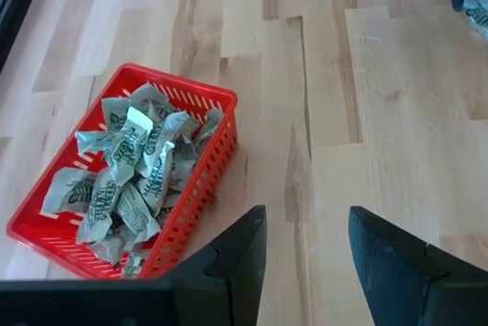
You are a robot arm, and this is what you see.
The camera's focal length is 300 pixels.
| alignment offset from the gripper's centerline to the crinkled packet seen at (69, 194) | 16.3 cm left, 3.6 cm down |
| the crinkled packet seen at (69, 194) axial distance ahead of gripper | 9.4 cm |
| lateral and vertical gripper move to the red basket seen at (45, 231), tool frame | 18.2 cm left, 6.1 cm down |
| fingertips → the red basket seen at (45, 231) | 21.1 cm |
